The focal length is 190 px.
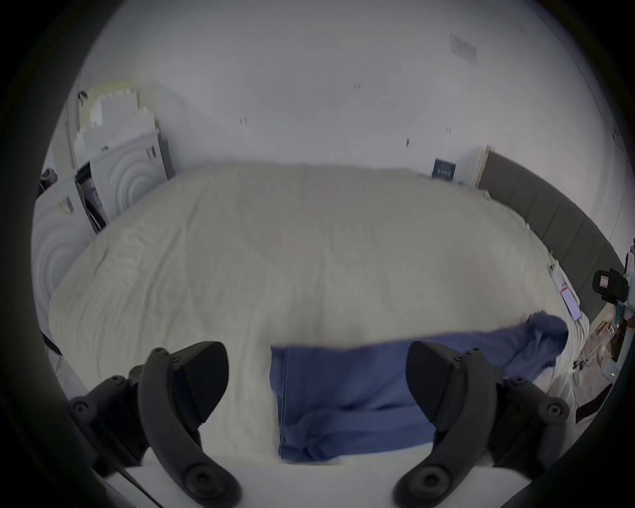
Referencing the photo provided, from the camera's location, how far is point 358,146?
0.969m

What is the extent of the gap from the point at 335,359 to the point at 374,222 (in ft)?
1.217

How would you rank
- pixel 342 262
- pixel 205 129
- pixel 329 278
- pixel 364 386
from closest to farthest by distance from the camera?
pixel 364 386 → pixel 329 278 → pixel 342 262 → pixel 205 129

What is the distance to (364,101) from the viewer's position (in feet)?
2.584

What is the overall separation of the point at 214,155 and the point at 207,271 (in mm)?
1061

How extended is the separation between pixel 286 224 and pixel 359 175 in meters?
0.522

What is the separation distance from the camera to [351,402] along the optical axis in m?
0.187

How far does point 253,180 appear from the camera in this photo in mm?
712

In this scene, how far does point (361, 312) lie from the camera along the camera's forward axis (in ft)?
0.957

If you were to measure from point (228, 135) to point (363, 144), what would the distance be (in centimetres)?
82.4

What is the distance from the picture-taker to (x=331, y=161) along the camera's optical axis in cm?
104.0

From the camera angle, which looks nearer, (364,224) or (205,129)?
(364,224)

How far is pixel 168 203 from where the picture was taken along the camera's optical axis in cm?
56.8

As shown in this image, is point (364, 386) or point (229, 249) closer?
point (364, 386)

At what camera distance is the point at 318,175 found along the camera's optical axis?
2.550ft

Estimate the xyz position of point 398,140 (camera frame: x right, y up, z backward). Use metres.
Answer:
(0.481, 0.682, -0.922)

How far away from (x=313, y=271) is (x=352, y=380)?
0.203 m

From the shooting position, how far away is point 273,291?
1.034 ft

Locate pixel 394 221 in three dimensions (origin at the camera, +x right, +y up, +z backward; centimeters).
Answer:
(21.7, 9.5, -50.2)

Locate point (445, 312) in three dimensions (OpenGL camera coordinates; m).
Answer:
(0.240, -0.109, -0.289)

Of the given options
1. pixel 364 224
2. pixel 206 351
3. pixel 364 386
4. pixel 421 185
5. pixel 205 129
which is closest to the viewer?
pixel 206 351

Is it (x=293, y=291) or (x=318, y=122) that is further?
(x=318, y=122)

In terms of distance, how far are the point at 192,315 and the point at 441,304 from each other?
0.453 meters
